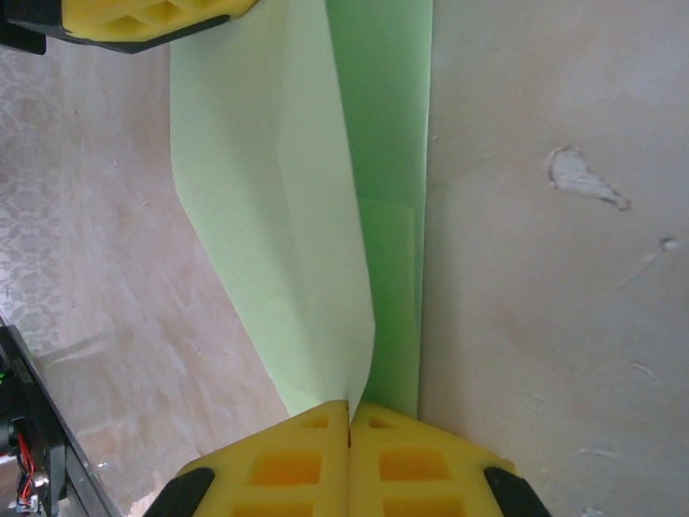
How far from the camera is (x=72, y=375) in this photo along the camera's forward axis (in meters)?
0.257

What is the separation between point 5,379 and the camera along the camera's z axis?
332 mm

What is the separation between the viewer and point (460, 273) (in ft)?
0.249

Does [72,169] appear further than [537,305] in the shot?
Yes

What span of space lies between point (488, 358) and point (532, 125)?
0.039m

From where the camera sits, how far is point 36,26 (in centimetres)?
9.9

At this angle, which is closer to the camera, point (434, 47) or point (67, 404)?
point (434, 47)

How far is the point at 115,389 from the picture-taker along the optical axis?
0.205m

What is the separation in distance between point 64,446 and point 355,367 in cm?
29.0

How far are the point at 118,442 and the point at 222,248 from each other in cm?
14.5

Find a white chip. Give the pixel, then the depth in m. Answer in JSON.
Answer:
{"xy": [581, 178], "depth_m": 0.061}

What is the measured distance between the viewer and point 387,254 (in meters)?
0.085

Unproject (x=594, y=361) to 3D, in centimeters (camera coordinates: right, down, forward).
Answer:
(3.7, 1.5, 6.2)

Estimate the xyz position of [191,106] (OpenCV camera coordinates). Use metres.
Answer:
(-0.048, -0.049, 0.131)

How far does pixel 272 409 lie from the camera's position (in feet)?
0.387

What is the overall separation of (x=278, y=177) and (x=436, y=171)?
44mm

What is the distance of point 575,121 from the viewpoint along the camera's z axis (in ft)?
0.200

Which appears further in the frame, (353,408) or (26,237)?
(26,237)
